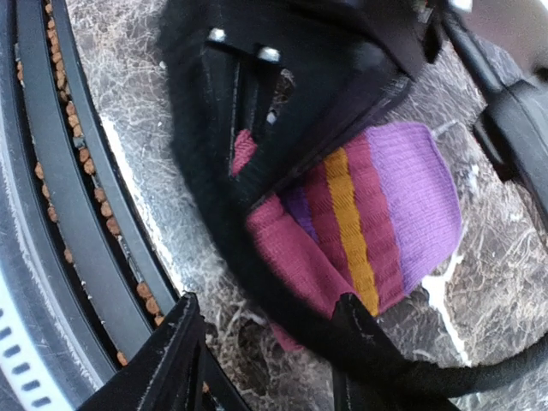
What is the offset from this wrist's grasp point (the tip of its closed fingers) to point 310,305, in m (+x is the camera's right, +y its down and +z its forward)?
(0.015, 0.006, 0.022)

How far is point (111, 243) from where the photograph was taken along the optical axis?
12.3 cm

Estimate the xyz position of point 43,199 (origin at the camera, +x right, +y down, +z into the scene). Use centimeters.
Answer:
(-11.4, -0.4, 12.1)

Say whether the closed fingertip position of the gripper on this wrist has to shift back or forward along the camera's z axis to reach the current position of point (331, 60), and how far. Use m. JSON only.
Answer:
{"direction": "back", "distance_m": 0.028}

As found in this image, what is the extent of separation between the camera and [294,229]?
0.109m

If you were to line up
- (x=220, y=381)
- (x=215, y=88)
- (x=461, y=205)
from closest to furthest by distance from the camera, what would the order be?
(x=215, y=88)
(x=220, y=381)
(x=461, y=205)

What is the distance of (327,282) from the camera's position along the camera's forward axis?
10.7 centimetres

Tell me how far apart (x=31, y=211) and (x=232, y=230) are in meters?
0.109

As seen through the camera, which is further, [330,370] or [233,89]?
[330,370]

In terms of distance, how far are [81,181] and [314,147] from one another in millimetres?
113

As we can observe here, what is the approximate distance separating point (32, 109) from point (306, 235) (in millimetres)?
164

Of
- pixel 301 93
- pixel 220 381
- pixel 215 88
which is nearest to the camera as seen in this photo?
pixel 301 93

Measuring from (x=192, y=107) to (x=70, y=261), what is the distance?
3.75 inches

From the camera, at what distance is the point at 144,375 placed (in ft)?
0.148

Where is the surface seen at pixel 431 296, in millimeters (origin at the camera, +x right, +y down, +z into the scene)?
(88, 48, 133)

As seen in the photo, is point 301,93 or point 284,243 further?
point 284,243

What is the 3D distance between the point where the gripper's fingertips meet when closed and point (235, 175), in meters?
0.046

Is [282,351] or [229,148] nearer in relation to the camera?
[229,148]

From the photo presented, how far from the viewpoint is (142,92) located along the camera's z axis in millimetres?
131

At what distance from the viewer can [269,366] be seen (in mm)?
123

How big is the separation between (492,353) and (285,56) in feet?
0.671

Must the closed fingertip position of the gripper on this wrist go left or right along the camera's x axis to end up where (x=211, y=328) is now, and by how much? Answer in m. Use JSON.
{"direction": "left", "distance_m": 0.025}

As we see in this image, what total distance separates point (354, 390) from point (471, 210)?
0.131 metres

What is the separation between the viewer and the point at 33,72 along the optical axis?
4.98 inches

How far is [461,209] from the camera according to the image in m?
0.140

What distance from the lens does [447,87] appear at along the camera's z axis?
148 mm

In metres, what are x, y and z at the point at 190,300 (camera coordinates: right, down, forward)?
(-0.019, 0.025, 0.072)
